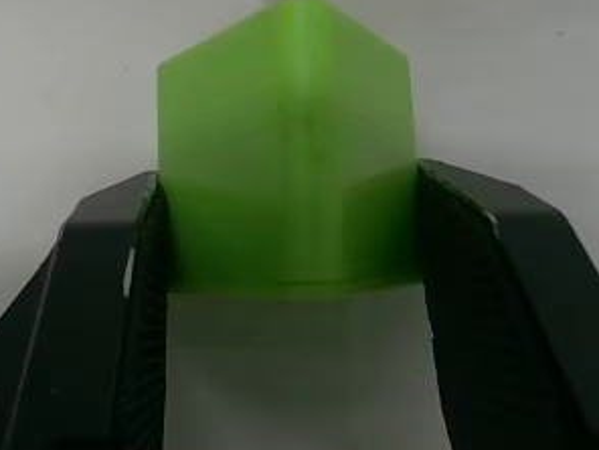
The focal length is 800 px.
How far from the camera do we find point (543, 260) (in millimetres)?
73

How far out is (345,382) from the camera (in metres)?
0.097

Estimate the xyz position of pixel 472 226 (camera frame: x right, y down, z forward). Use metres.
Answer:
(0.016, 0.000, 0.079)

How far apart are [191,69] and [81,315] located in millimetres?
37

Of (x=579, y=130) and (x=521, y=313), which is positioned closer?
(x=521, y=313)

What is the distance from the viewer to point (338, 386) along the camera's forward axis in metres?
0.097

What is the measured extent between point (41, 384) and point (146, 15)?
0.058 m

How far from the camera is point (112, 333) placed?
0.065 m

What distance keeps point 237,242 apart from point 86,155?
0.097 feet

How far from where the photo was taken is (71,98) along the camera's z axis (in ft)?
0.332

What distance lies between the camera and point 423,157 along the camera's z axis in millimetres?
106

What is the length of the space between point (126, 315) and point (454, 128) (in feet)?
0.186

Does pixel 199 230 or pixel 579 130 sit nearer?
pixel 199 230

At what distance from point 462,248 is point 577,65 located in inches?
1.69

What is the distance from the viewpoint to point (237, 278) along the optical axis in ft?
0.272

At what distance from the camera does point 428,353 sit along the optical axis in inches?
3.92

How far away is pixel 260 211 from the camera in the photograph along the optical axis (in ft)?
0.264

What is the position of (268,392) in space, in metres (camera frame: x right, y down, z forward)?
(-0.004, 0.020, 0.097)

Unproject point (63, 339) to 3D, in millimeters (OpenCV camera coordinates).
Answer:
(-19, 9, 64)
